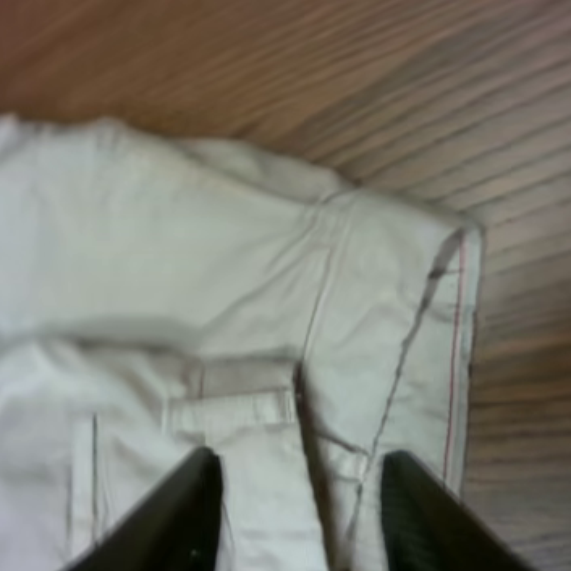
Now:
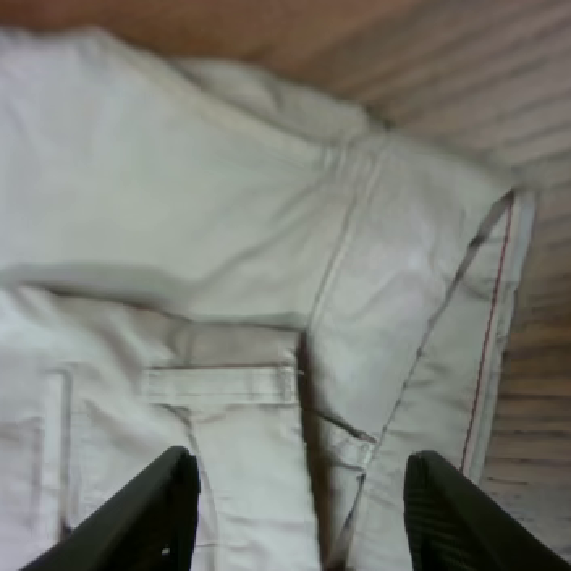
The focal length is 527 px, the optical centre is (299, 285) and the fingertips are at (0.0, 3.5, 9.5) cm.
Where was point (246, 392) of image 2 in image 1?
[252, 416]
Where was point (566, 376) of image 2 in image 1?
[526, 382]
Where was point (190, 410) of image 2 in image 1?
[205, 435]
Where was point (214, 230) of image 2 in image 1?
[216, 281]
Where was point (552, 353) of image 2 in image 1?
[512, 363]
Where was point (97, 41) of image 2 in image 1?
[114, 130]
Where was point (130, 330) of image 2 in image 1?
[148, 372]
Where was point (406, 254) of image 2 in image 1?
[379, 288]
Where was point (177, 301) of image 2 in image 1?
[188, 344]
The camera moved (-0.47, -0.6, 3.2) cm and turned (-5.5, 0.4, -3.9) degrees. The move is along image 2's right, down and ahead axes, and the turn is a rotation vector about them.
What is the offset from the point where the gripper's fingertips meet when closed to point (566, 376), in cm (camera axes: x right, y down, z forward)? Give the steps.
In image 1: (526, 382)
Lens distortion: small
With the camera's turn undone = (526, 382) rotated by (5.5, -0.4, 3.9) degrees = (513, 345)
Parallax in x = 513 − 566 = -53 px
Pixels from centre = 513 − 299 = 214 px
Depth = (focal length × move right − pixels from centre × move ahead) / parallax = (527 × (-0.47) − 214 × 3.2) / (-53) = (-247.69 − 684.8) / (-53) = -932.49 / (-53) = 17.6 cm
Right of the camera = (x − centre x) × depth / focal length = (566 − 299) × 17.6 / 527 = 8.9 cm
Down from the camera = (y − centre y) × depth / focal length = (376 − 285) × 17.6 / 527 = 3.0 cm
Offset = (right, down, depth) − fingertips = (8.9, 3.0, 17.6) − (0.0, 3.5, 9.5) = (8.9, -0.5, 8.1) cm
Between the fingers? no
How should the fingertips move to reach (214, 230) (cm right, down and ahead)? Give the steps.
In image 1: (216, 281)
Lens distortion: small
With the camera's turn undone = (216, 281) rotated by (5.5, -0.4, 3.9) degrees = (214, 224)
Parallax in y = 224 − 230 = -6 px, too small to triangulate
Depth by eye ≈ 21.2 cm
Right of the camera = (x − centre x) × depth / focal length = (214 − 299) × 21.2 / 527 = -3.4 cm
Down from the camera = (y − centre y) × depth / focal length = (230 − 285) × 21.2 / 527 = -2.2 cm
Offset = (right, down, depth) − fingertips = (-3.4, -2.2, 21.2) − (0.0, 3.5, 9.5) = (-3.4, -5.7, 11.7) cm
Between the fingers? no
